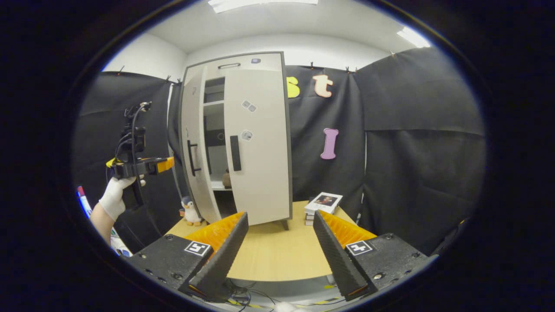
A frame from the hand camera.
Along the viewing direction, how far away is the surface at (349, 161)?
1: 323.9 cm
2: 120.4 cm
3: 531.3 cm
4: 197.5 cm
2

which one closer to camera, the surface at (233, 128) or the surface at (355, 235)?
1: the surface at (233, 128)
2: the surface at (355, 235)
2

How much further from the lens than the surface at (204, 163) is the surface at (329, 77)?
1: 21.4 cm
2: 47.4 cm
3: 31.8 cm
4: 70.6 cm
4

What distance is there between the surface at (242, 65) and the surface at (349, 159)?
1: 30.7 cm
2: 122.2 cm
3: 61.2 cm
2

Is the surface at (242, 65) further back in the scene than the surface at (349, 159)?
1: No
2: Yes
1

